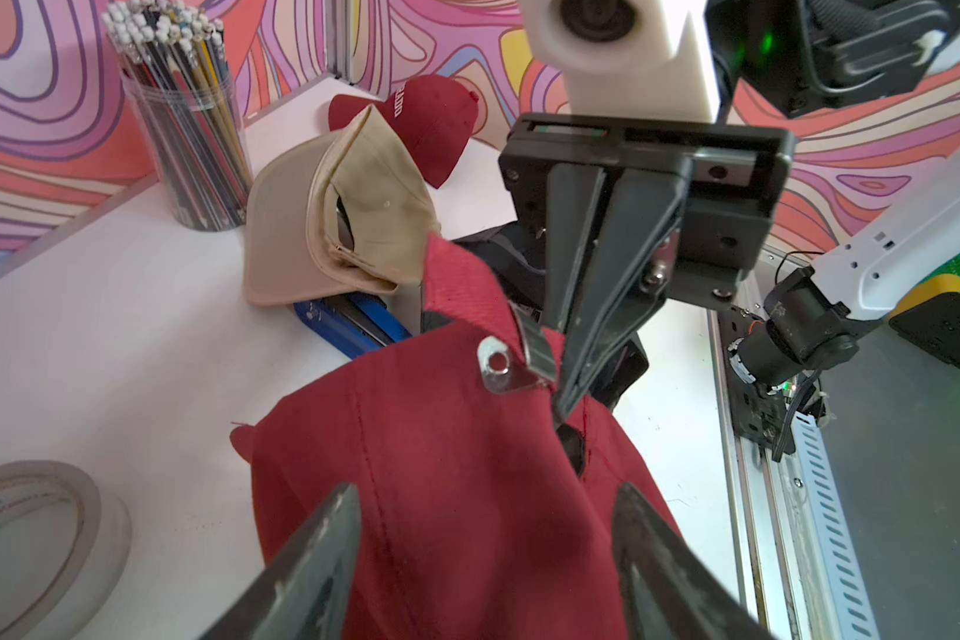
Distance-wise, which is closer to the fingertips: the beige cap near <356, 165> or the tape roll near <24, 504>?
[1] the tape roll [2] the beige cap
[1]
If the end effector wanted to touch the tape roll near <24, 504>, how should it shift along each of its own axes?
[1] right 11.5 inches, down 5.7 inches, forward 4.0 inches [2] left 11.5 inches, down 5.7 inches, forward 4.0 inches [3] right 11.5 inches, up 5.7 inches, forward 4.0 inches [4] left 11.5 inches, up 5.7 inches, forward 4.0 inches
[2]
